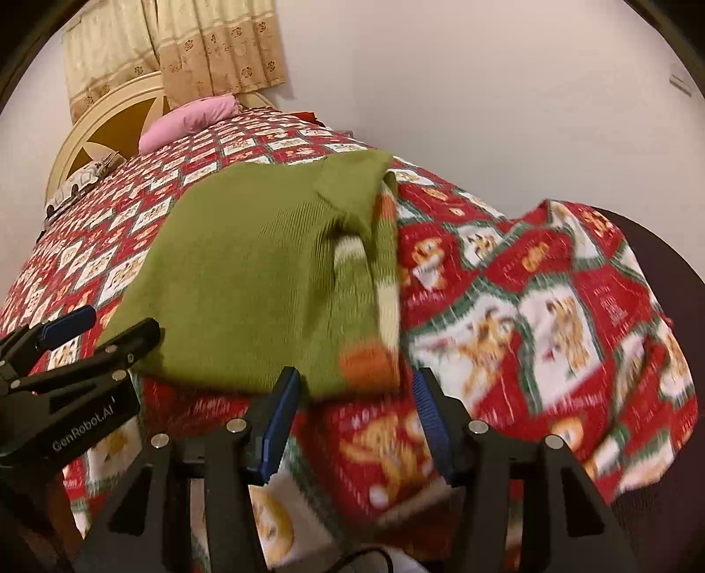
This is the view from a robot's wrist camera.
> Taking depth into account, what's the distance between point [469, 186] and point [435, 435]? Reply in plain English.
About 57.0 in apart.
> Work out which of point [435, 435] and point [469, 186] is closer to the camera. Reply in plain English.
Point [435, 435] is closer to the camera.
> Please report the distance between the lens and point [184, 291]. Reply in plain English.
I'd estimate 5.6 in.
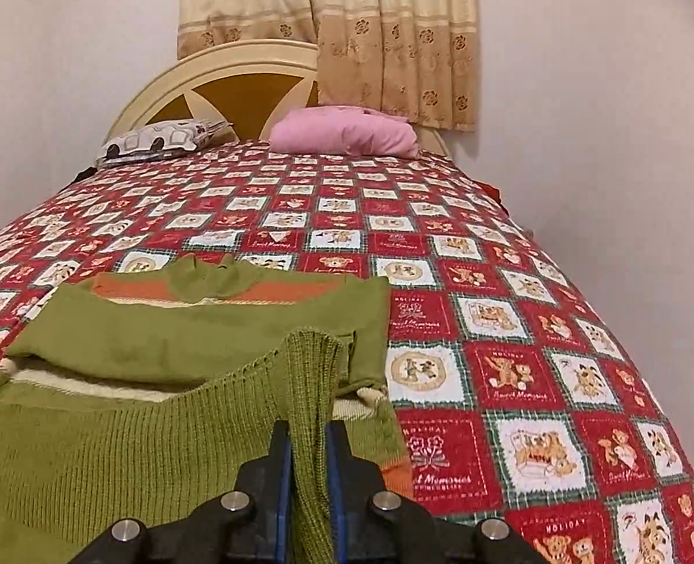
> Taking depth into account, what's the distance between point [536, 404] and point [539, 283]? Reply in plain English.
About 11.2 in apart.
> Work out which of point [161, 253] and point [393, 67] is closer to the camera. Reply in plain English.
Point [161, 253] is closer to the camera.
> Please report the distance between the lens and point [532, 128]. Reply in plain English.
I'd estimate 64.8 in.
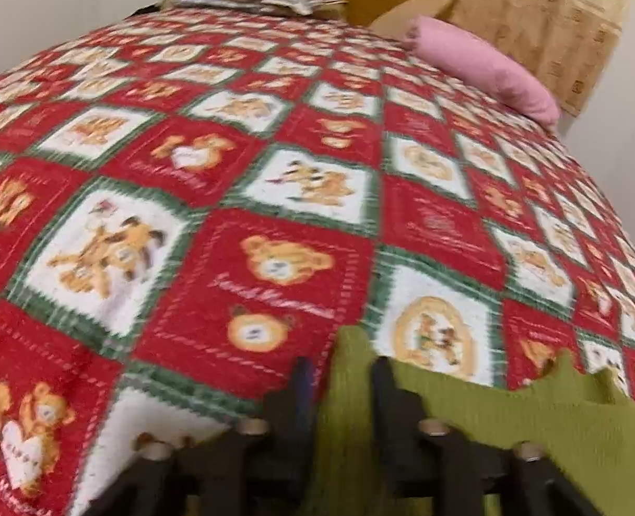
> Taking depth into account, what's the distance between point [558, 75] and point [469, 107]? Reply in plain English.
About 40.4 in apart.
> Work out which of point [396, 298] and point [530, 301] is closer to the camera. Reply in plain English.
Point [396, 298] is closer to the camera.
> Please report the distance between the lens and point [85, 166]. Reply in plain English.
I'd estimate 6.6 in.
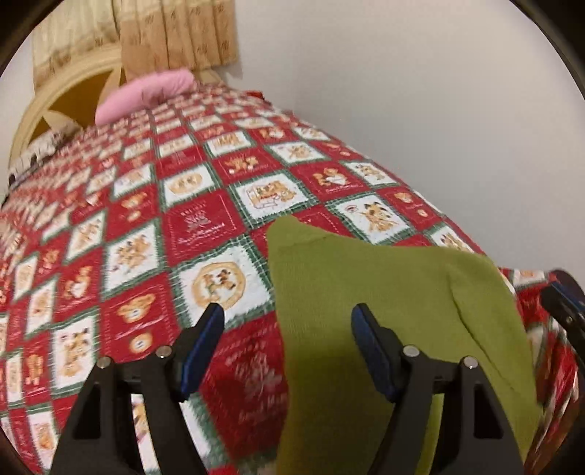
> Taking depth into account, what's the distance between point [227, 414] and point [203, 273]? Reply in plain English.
About 5.4 in apart.
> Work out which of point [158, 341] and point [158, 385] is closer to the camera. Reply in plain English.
Point [158, 385] is closer to the camera.
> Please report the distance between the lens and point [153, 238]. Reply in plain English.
I'd estimate 9.7 in.
